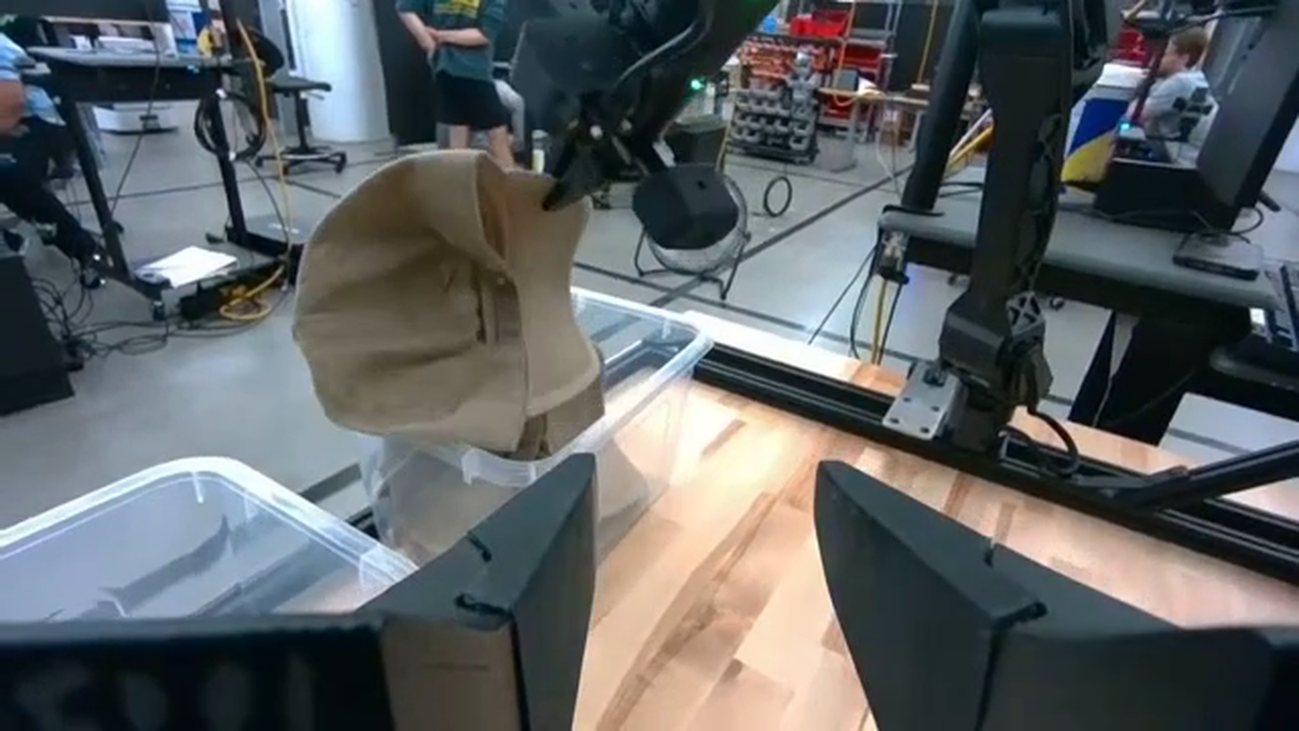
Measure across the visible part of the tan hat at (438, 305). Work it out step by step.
Physical span ≈ 17.2 cm
Opposite edges: (297, 317), (568, 295)
Apparent span = √((568 − 297)² + (317 − 295)²) = 272 px
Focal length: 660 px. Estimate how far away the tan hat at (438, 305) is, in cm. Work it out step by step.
Distance from the camera = focal length × physical span ÷ apparent span = 660 × 17.2 ÷ 272 = 41.7 cm
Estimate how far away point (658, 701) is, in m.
0.41
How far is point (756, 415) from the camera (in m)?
0.72
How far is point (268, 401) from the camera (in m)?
2.24
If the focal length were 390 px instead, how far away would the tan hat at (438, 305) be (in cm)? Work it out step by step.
Distance from the camera = focal length × physical span ÷ apparent span = 390 × 17.2 ÷ 272 = 24.7 cm
